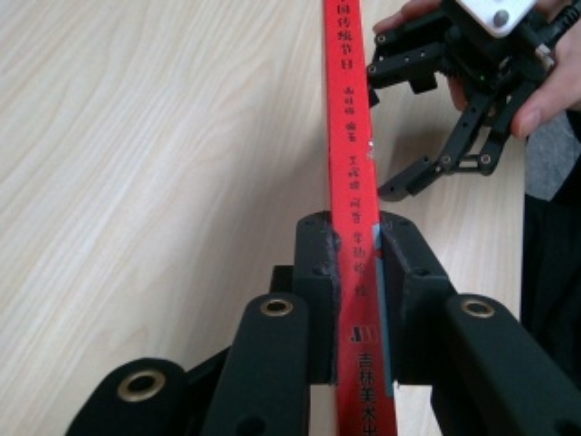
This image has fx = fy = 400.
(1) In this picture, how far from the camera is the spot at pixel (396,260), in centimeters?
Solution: 8.4 cm or so.
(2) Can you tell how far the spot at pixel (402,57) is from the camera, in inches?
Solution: 9.8 in from the camera.
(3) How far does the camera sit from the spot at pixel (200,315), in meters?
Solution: 0.250 m, roughly.
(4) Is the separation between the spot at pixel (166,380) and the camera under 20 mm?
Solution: no
